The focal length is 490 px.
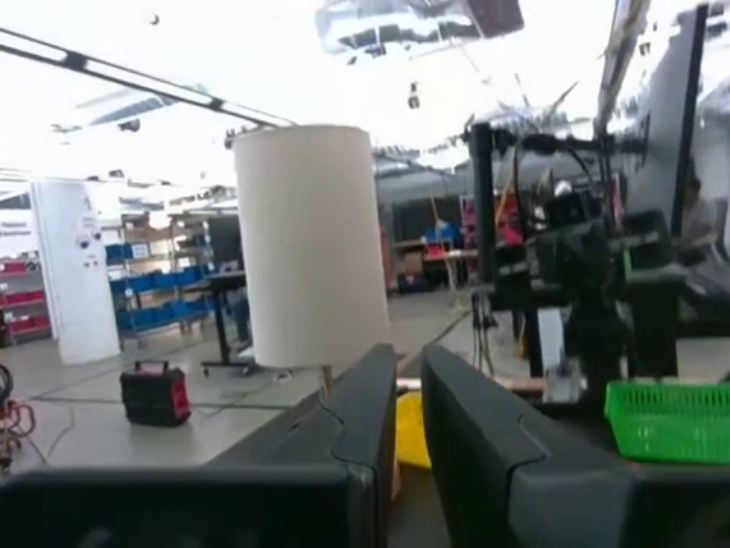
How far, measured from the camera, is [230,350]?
5.272 metres

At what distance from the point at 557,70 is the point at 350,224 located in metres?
5.272

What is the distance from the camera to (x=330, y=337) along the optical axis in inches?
21.25

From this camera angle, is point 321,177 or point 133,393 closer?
point 321,177

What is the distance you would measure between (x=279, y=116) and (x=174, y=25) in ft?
5.150

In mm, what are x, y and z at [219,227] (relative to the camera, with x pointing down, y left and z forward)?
(-480, 1501, 5091)

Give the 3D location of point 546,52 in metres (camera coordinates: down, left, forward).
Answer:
(-2.203, -1.807, 4.897)

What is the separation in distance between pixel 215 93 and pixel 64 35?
1455 mm

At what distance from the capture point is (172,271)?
5460mm

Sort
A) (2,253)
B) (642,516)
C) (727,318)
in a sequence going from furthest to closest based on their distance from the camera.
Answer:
(2,253) > (727,318) > (642,516)

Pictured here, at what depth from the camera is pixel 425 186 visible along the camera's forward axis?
18.144ft

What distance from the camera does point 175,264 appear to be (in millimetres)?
5541

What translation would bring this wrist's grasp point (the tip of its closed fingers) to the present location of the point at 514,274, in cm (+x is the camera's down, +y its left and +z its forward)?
(-1.9, -16.9, 47.9)

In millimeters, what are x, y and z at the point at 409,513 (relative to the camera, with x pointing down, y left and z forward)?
(262, -49, 535)

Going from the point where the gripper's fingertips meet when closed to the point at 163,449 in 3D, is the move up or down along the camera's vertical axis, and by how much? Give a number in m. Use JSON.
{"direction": "down", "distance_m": 1.158}

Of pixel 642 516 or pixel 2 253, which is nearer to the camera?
pixel 642 516

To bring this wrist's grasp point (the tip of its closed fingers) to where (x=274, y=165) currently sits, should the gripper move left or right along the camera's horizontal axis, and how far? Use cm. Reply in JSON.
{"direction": "left", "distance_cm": 10.1}

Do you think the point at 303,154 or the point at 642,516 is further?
the point at 303,154

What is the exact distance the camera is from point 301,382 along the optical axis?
425.5cm

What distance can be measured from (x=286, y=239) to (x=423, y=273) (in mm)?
5215

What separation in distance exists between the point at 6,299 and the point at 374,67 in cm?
453.4

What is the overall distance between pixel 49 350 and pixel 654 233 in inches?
262.89

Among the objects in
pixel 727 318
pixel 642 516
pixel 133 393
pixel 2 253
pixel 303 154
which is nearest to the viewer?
pixel 642 516

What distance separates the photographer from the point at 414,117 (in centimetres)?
536.1

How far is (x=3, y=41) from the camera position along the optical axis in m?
3.336

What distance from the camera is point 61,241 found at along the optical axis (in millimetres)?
5048

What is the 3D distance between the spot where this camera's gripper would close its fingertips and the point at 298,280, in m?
0.420
